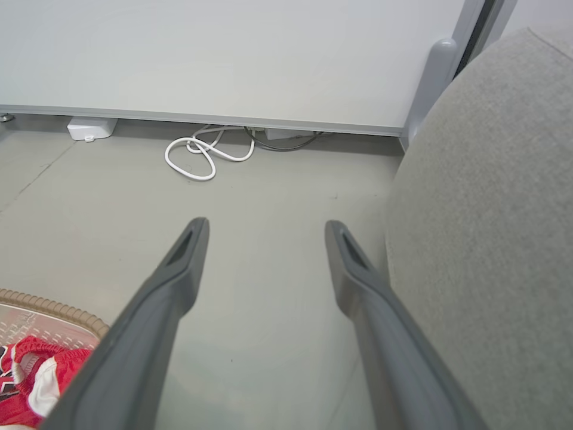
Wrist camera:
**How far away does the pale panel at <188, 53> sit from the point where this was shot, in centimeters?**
Depth: 50.9 cm.

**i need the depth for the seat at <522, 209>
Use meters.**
The camera is 0.148 m from the seat at <522, 209>.

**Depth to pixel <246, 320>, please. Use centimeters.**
39.3 cm or so.

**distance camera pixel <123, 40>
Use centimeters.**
Around 49.7 cm.

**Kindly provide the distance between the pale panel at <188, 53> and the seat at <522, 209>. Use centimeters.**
Roughly 54.8 cm in a straight line.

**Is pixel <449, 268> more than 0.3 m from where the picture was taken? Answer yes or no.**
No

